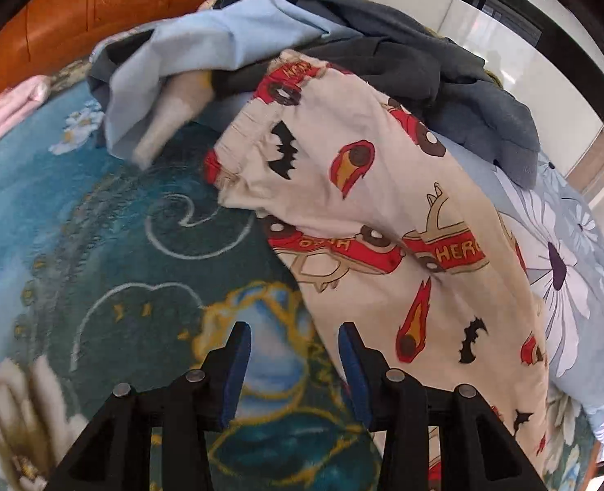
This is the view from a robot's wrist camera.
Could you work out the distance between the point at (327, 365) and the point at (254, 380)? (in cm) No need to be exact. Around 4cm, point to point.
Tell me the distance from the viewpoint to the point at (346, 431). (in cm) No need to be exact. Its depth is about 11cm.
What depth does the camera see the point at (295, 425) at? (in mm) It's roughly 105mm from the lens.
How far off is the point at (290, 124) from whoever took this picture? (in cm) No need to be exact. 16cm.
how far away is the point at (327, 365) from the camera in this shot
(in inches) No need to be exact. About 5in from the camera.
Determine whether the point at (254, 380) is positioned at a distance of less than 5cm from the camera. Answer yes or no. No.
